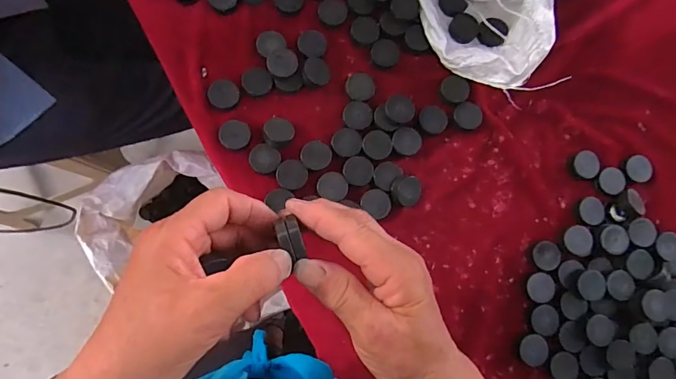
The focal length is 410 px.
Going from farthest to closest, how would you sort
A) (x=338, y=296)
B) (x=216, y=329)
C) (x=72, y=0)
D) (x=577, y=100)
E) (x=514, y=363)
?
(x=72, y=0) > (x=577, y=100) > (x=514, y=363) > (x=338, y=296) > (x=216, y=329)

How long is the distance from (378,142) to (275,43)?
15.8 cm

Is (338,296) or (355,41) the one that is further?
(355,41)

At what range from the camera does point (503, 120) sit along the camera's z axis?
0.48 meters

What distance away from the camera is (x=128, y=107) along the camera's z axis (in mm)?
724

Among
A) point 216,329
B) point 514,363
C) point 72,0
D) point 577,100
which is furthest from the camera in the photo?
point 72,0

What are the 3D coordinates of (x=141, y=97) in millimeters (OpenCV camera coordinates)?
(-347, -164, 733)

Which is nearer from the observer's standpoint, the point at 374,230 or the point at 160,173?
the point at 374,230

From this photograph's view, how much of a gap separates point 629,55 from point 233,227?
54.4cm

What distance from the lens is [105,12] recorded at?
2.275ft

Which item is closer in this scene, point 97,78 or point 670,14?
point 670,14

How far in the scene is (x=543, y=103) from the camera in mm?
481

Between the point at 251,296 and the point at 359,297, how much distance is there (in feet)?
0.20

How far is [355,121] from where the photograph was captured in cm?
45.7

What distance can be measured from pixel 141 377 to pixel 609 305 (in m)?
0.46

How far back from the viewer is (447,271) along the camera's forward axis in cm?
45.3

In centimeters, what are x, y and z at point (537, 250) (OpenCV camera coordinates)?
(22.4, 6.9, 45.5)

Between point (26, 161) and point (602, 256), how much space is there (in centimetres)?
80.1

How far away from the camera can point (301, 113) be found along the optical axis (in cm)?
46.0

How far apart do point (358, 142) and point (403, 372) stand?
10.89 inches

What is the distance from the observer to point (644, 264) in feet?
1.44

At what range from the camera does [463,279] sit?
1.486 feet

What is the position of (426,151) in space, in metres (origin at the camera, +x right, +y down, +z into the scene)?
(0.101, -0.043, 0.463)
